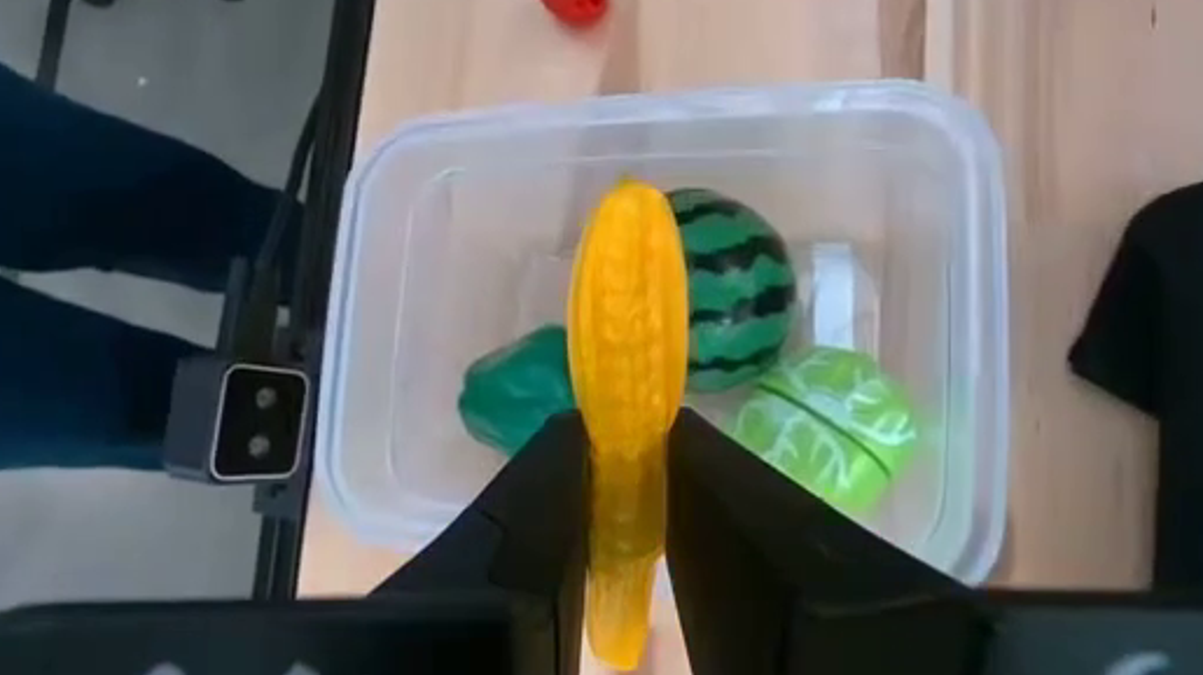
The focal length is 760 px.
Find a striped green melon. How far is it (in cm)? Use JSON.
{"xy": [743, 290], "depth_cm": 20.5}
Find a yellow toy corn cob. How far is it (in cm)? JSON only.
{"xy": [629, 290], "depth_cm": 9.7}
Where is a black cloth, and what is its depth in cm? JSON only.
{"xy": [1185, 342], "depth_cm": 19.6}
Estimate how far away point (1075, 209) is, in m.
0.230
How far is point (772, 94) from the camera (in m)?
0.184
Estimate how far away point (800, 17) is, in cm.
26.9
